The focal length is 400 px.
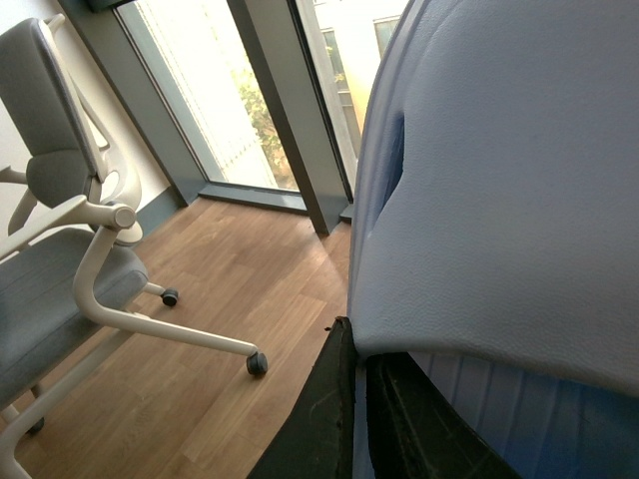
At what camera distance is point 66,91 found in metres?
0.664

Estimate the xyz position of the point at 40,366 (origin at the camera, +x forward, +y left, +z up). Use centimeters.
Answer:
(65.7, 46.4, -20.3)

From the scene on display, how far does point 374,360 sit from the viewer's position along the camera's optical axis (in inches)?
3.02

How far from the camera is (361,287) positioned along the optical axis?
3.30 inches

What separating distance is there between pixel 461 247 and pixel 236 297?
3.964 ft

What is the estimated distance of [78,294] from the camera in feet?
2.110

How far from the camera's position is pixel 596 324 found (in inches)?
2.33

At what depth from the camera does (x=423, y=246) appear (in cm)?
7.4

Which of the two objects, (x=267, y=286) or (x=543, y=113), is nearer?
(x=543, y=113)

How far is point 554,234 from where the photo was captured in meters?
0.063

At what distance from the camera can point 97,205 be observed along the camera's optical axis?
66.0cm

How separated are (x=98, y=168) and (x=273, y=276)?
0.665 m

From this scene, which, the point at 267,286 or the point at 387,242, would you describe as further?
the point at 267,286

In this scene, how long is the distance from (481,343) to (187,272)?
56.87 inches

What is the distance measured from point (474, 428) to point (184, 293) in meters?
1.307

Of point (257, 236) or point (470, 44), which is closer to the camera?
point (470, 44)

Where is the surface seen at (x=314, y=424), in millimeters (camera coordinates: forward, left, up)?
(64, 1, -29)

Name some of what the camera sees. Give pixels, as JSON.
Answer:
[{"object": "grey office chair", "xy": [70, 230]}]
